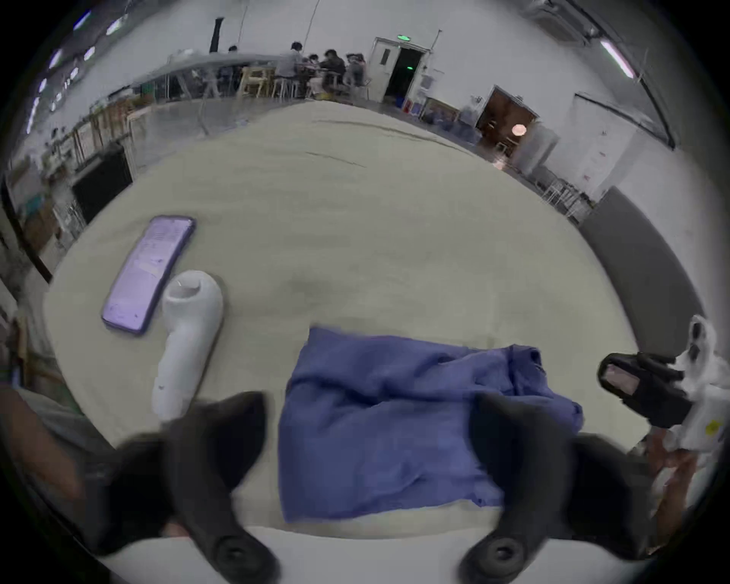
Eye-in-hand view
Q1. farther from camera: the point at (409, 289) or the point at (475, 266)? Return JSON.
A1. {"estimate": "point at (475, 266)"}

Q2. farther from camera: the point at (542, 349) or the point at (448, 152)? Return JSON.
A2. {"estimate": "point at (448, 152)"}

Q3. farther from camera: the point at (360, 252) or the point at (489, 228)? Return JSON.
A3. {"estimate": "point at (489, 228)"}

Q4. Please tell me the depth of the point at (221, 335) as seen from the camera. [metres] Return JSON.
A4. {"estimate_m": 0.164}

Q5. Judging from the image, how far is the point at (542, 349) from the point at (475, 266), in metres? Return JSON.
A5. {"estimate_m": 0.175}

